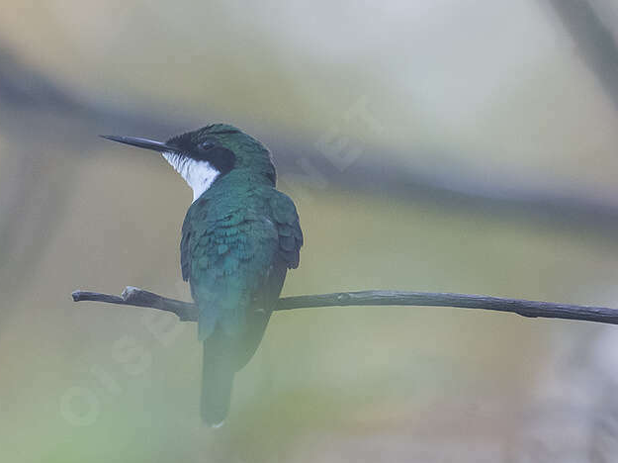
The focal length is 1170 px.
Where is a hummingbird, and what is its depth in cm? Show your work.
Pixel: (229, 248)
Opposite edges: (223, 124), (223, 420)
Span in pixels = 420 - 124 = 296 px
Physical span ≈ 7.8 cm
Distance from the camera = focal length * physical span / span in pixels = 1170 * 7.8 / 296 = 30.8 cm
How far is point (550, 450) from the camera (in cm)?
30.7
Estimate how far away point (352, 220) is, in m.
0.36
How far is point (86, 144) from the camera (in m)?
0.35
